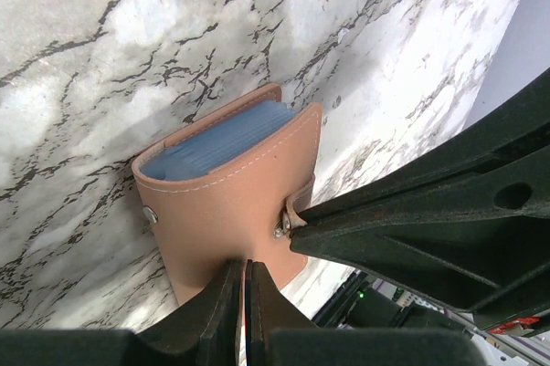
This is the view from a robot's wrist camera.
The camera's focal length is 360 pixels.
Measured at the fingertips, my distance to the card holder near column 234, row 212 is 0.034 metres.
